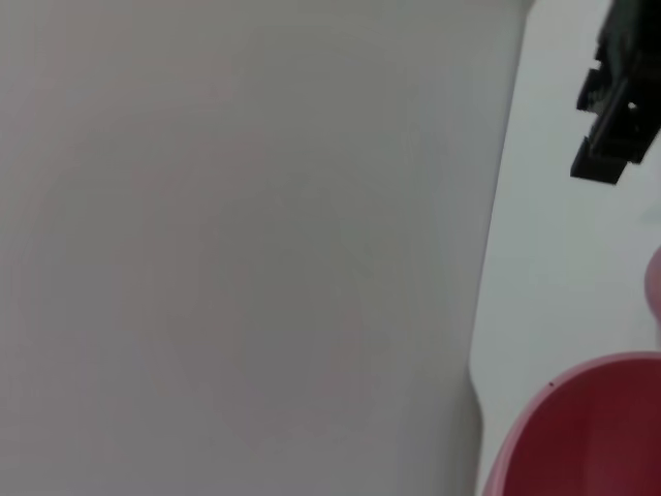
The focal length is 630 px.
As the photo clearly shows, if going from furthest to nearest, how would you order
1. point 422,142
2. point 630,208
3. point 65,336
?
1. point 422,142
2. point 630,208
3. point 65,336

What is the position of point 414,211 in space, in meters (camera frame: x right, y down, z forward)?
(0.075, -0.032, 0.517)

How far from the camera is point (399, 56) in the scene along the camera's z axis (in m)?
0.54

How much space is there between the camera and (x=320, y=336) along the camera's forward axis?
1.441ft

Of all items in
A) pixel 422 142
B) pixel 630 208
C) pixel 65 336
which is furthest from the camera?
pixel 422 142

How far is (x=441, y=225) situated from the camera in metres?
0.53

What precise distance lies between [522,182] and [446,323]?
0.461ft

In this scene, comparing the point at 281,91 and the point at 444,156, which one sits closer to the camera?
the point at 281,91

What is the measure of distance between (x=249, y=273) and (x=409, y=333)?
0.14m

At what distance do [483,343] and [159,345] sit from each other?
249 millimetres

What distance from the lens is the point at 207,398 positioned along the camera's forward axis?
384 mm

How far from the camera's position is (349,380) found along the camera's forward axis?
1.444 ft

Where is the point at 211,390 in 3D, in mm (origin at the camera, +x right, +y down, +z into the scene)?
(-69, 85, 387)

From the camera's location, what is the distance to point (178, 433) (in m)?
0.37

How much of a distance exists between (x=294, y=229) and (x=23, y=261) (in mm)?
175

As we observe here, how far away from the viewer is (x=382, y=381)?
455mm

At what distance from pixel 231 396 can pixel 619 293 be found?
0.827 feet

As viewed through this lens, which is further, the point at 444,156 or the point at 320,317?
the point at 444,156

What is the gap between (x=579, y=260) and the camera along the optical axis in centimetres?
44.3

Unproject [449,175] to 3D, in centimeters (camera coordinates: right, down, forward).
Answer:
(11.0, -6.6, 54.8)

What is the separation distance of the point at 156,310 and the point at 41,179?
99mm

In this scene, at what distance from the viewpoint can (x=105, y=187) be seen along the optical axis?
378 millimetres

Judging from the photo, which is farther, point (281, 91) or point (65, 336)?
point (281, 91)
